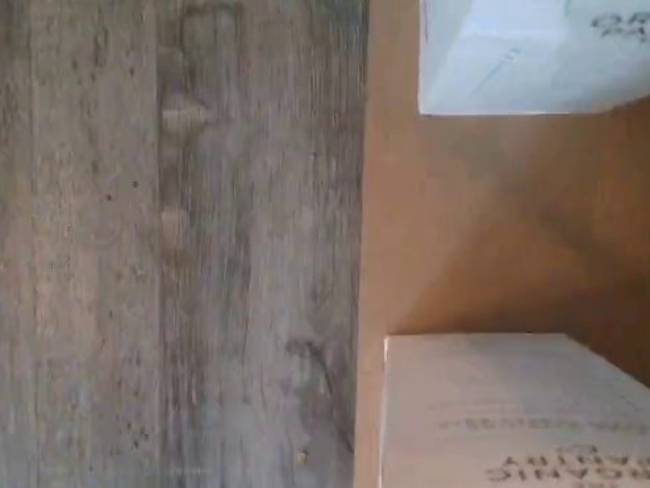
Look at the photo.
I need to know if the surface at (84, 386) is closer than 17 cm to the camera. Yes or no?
no
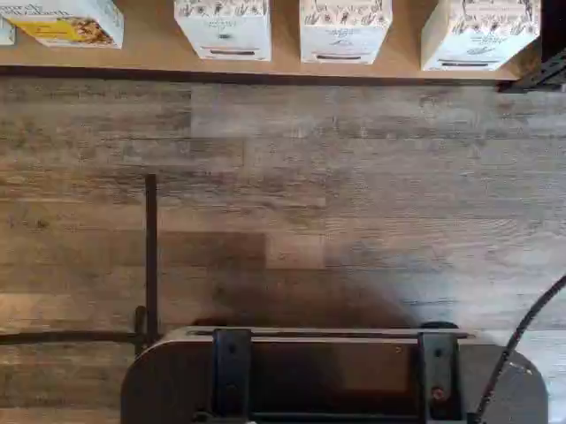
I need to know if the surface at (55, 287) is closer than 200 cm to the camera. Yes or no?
yes
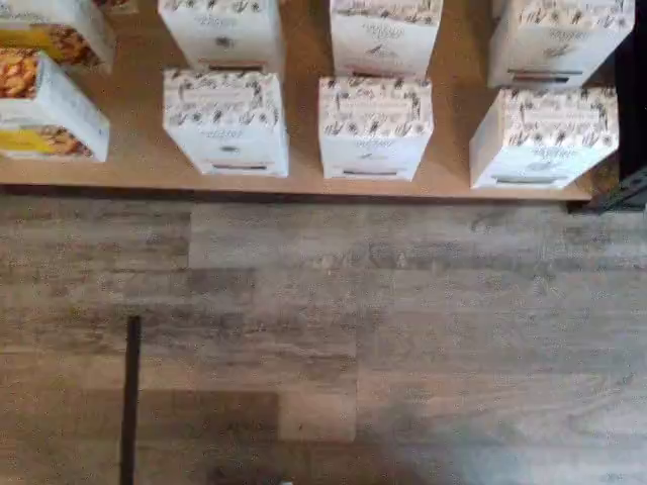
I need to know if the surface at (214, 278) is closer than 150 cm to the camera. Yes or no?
yes
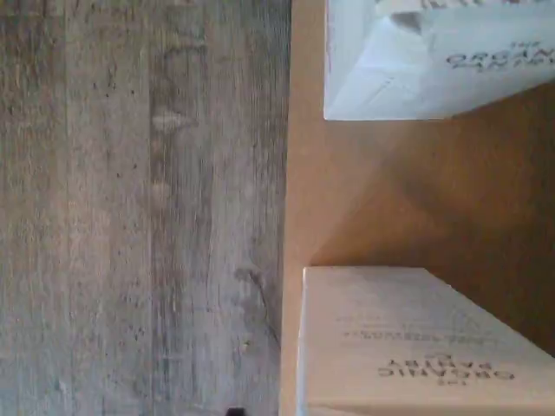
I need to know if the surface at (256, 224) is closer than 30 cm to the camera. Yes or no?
no
